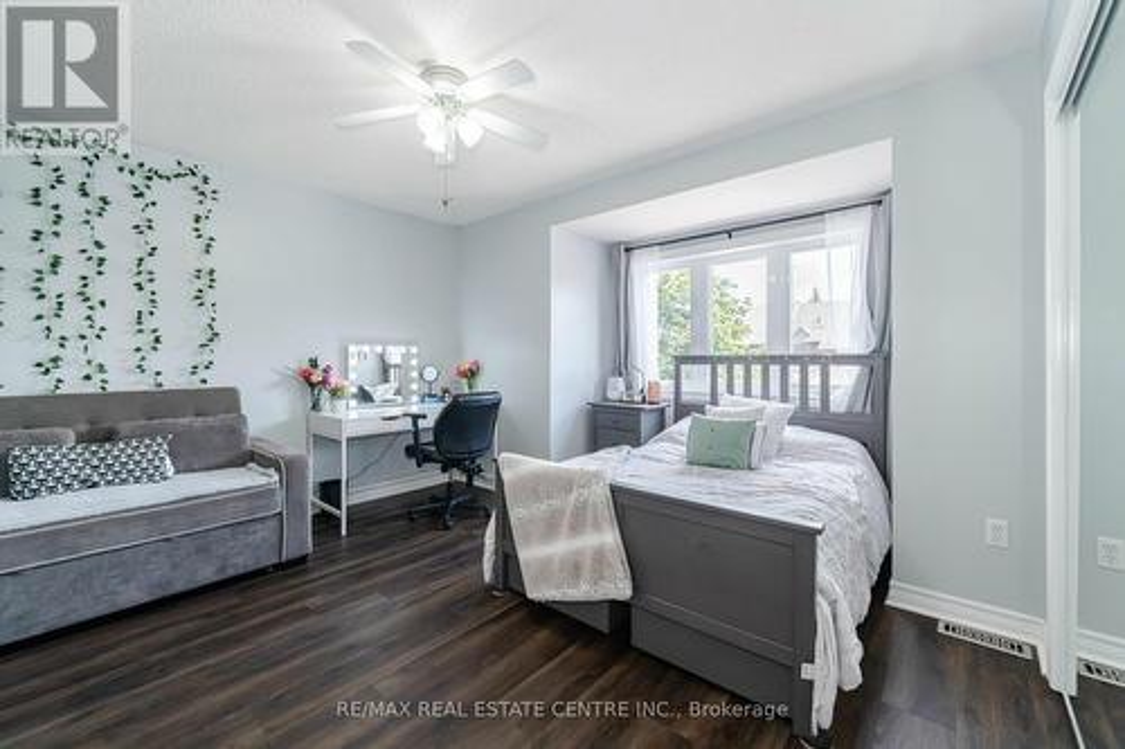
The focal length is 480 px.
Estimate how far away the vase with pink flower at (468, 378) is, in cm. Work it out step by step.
Opposite edges: (468, 360), (468, 392)
Real size ≈ 29.6 cm
Size in the image = 392 - 360 = 32 px
Depth = focal length * real size / size in the image = 480 * 29.6 / 32 = 444.0 cm
